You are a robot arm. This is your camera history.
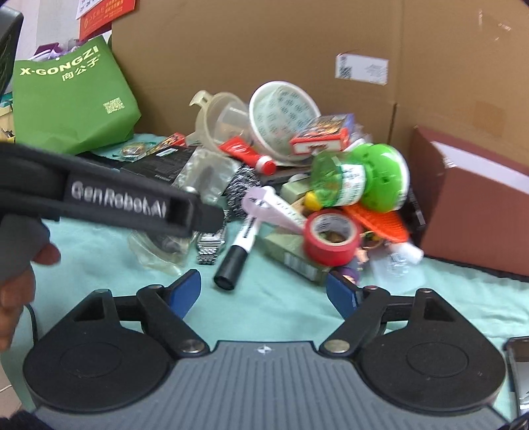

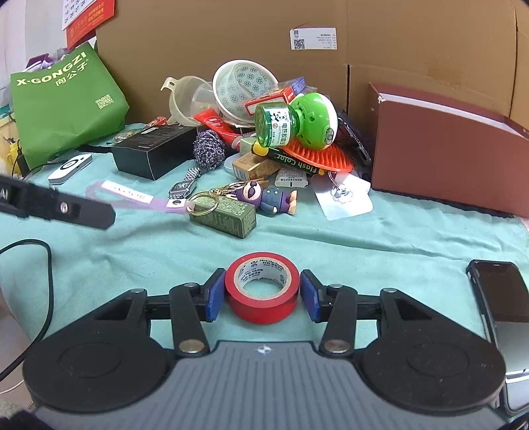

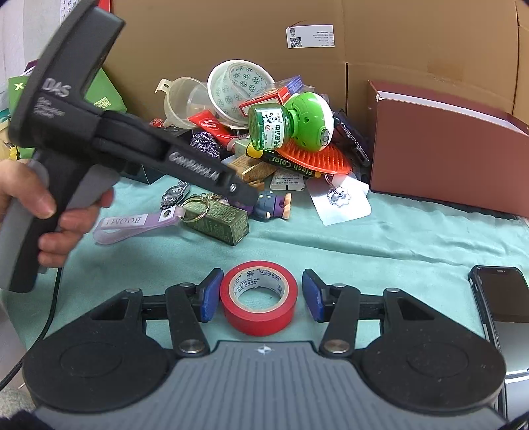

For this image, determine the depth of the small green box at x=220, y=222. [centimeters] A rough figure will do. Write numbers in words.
Twenty centimetres
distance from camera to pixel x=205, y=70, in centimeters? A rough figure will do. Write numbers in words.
Forty-three centimetres
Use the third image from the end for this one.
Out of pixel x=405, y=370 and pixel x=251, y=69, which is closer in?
Pixel x=405, y=370
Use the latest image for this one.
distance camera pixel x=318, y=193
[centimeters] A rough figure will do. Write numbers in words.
Twenty-five centimetres
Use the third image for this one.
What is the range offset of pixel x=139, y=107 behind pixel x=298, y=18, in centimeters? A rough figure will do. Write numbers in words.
Twenty-three centimetres
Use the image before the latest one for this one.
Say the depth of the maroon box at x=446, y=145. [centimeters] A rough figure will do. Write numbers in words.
Twenty-one centimetres
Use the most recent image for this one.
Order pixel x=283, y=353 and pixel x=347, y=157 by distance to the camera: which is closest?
Pixel x=283, y=353
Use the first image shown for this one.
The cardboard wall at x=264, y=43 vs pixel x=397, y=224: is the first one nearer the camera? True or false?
False
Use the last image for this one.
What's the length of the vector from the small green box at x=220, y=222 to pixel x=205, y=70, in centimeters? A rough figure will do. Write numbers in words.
Thirty-nine centimetres
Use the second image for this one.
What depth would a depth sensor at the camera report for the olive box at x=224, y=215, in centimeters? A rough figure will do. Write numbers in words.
Twenty-one centimetres
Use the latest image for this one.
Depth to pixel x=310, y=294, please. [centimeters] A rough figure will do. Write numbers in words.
Twelve centimetres
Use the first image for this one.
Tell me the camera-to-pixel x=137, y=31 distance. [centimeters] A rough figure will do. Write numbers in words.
Forty-one centimetres
